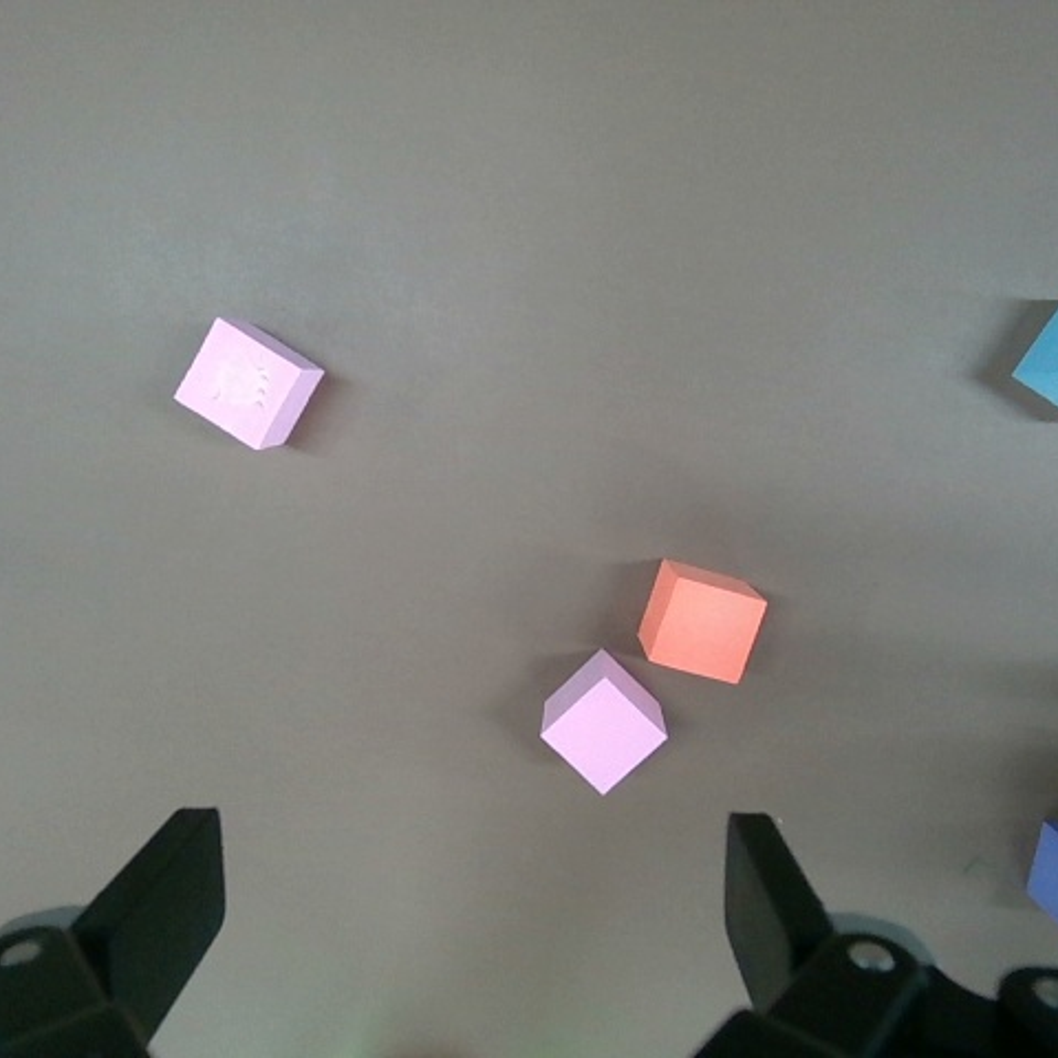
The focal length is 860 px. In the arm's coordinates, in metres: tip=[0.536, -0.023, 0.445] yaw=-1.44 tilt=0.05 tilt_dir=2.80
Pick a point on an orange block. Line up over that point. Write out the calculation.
Orange block: pixel (704, 616)
Going straight down, the gripper lands at: (527, 541)
Offset right in the picture ≈ 0.115 m
Offset up in the picture ≈ -0.042 m
Picture right, in the arm's axes = (cos(yaw), sin(yaw)) = (cos(-1.44), sin(-1.44)) = (0.130, -0.991)
Picture up, in the arm's axes = (-sin(yaw), cos(yaw)) = (0.991, 0.130)
Move = offset right * picture right + offset up * picture up = 0.115 * (0.130, -0.991) + (-0.042) * (0.991, 0.130) = (-0.027, -0.119) m
Goal = tip + move = (0.536, -0.023) + (-0.027, -0.119) = (0.509, -0.142) m
Length of the move = sqrt((-0.027)^2 + (-0.119)^2) = 0.122 m
Lined up before the move (within 0.02 m)? 0.122 >= 0.02, so no
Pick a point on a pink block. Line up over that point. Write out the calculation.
Pink block: pixel (247, 384)
Going straight down, the gripper lands at: (527, 541)
Offset right in the picture ≈ -0.173 m
Offset up in the picture ≈ 0.112 m
Picture right, in the arm's axes = (cos(yaw), sin(yaw)) = (cos(-1.44), sin(-1.44)) = (0.130, -0.991)
Picture up, in the arm's axes = (-sin(yaw), cos(yaw)) = (0.991, 0.130)
Move = offset right * picture right + offset up * picture up = -0.173 * (0.130, -0.991) + 0.112 * (0.991, 0.130) = (0.089, 0.186) m
Goal = tip + move = (0.536, -0.023) + (0.089, 0.186) = (0.625, 0.163) m
Length of the move = sqrt(0.089^2 + 0.186^2) = 0.206 m
Lined up before the move (within 0.02 m)? 0.206 >= 0.02, so no
